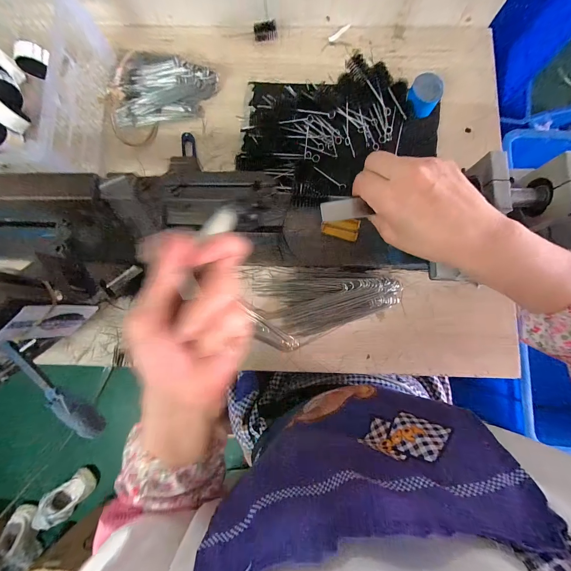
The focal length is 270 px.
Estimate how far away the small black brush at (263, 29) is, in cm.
46.2
